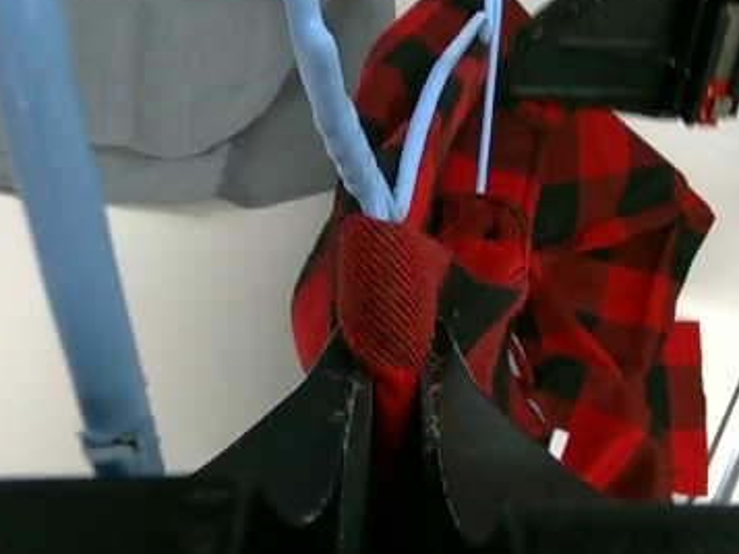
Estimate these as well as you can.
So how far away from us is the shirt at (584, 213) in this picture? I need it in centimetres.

47.8

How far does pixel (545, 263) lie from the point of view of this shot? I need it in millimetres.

477

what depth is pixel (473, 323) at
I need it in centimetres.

15.8

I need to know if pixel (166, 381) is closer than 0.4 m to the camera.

No

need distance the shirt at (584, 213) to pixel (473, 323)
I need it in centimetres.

34.1

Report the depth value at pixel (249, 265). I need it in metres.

0.498

